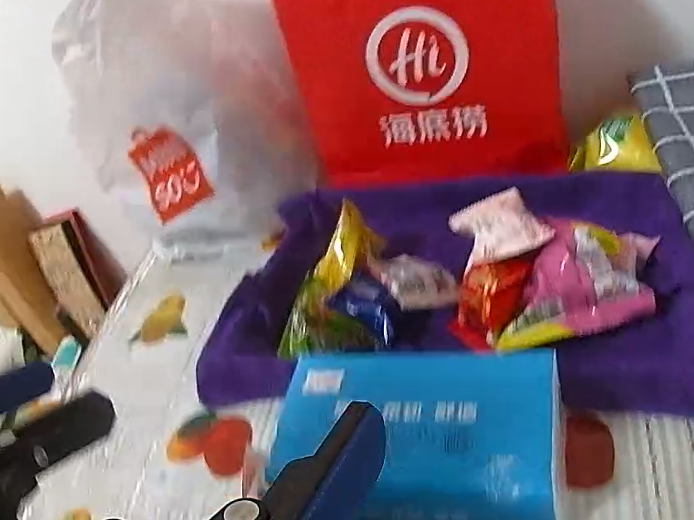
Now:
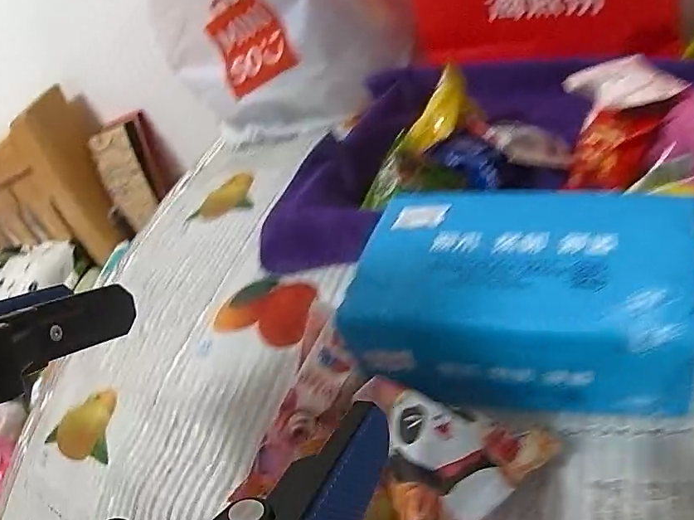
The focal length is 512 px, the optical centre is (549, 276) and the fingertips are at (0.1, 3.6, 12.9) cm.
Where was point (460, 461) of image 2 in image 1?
out of view
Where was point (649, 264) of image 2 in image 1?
[507, 428]
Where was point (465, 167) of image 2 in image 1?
[362, 315]
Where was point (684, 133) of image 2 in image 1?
[550, 280]
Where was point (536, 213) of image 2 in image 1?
[415, 379]
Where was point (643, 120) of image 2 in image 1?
[513, 268]
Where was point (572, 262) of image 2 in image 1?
[443, 430]
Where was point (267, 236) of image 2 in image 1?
[201, 376]
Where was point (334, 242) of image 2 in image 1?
[259, 383]
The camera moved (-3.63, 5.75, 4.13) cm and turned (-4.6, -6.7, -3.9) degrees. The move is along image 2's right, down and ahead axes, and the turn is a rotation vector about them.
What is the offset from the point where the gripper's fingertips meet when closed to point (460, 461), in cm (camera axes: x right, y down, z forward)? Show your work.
In image 1: out of view, so can't triangulate
Estimated depth ≈ 16.8 cm
Right of the camera ≈ -3.1 cm
Down from the camera ≈ 6.4 cm
Offset = (right, down, depth) - fingertips = (-3.1, 6.4, 16.8) - (0.1, 3.6, 12.9) = (-3.2, 2.8, 3.9) cm
Between the fingers? no
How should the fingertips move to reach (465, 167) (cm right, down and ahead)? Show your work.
In image 1: (362, 315)
Lens distortion: small
Corrected for the turn = (362, 315) rotated by (4.6, 6.7, 3.9) degrees = (427, 263)
Disparity in y = 263 - 167 = 96 px
Pixels from centre = 263 - 276 = -13 px
Depth = (focal length · move down - pixels from centre · move ahead) / disparity = (512 · 5.75 - (-13) · 4.13) / 96 = (2944 - (-53.69)) / 96 = 2997.69 / 96 = 31.2 cm
Right of the camera ≈ -5.3 cm
Down from the camera ≈ -6.8 cm
Offset = (right, down, depth) - fingertips = (-5.3, -6.8, 31.2) - (0.1, 3.6, 12.9) = (-5.4, -10.4, 18.3) cm
Between the fingers? no
